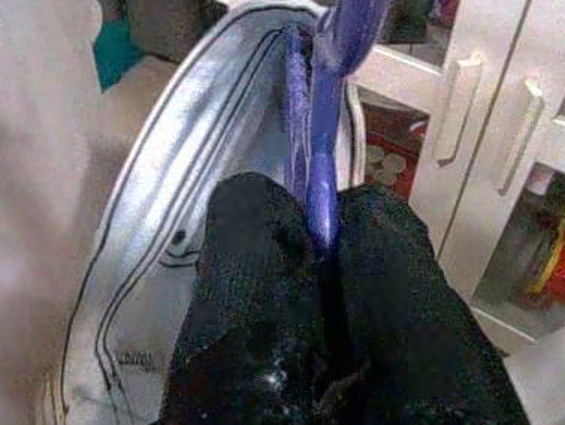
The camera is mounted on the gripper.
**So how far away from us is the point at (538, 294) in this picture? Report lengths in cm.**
90.4 cm.

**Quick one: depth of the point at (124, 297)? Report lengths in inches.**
9.1 in.

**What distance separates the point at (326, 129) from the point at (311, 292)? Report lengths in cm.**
2.1 cm.

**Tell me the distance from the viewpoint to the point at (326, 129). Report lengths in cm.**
7.9 cm.

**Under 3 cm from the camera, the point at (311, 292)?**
No.

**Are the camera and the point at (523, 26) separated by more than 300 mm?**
Yes.

